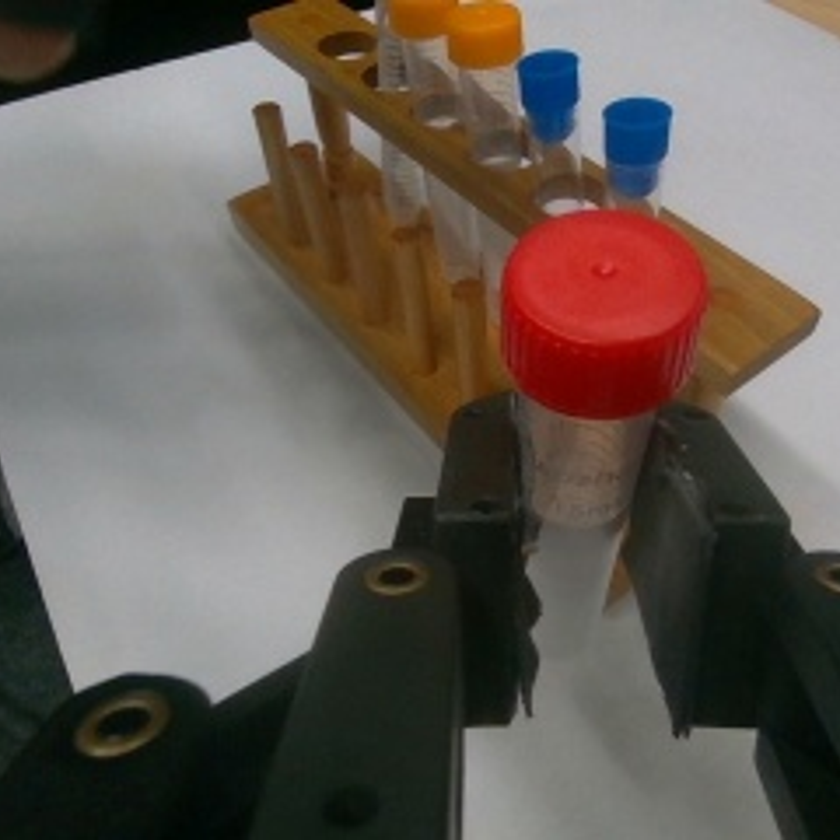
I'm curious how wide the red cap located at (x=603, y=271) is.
17 millimeters
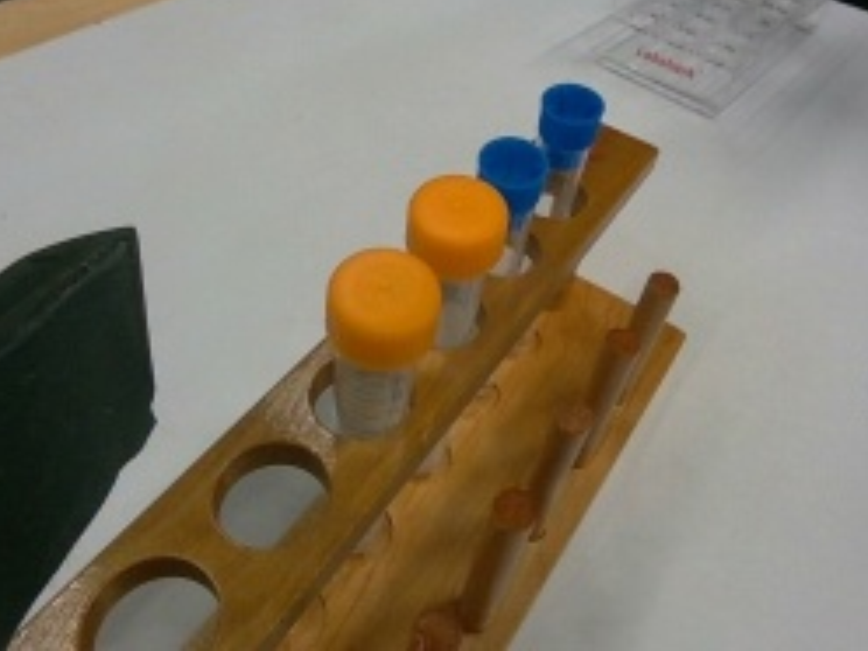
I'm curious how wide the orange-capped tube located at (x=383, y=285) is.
18 millimeters
